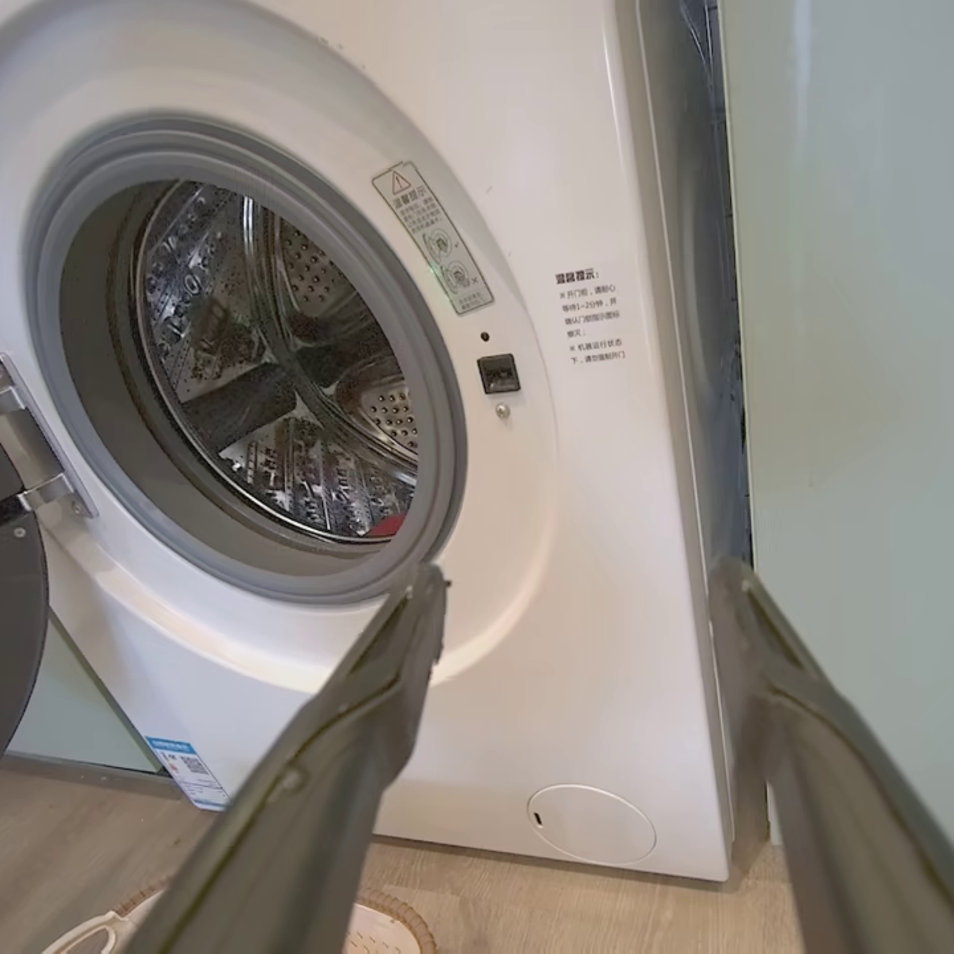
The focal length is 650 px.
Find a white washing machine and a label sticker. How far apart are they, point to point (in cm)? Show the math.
White washing machine: at (433, 256), depth ≈ 35.0 cm
Label sticker: at (404, 190), depth ≈ 33.8 cm
Gap in the image plane ≈ 3.3 cm
Depth gap = 35.0 − 33.8 = 1.2 cm
Straight-line distance = √(gap in the image plane² + depth gap²) = √(3.3² + 1.2²) = 3.5 cm
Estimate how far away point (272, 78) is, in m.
0.322
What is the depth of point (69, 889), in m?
0.675
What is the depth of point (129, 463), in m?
0.506
